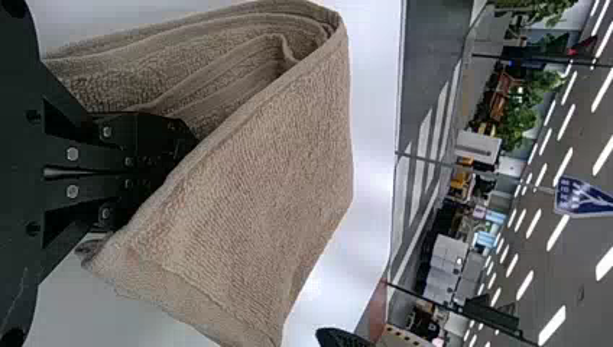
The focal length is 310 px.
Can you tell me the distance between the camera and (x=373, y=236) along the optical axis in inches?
22.87
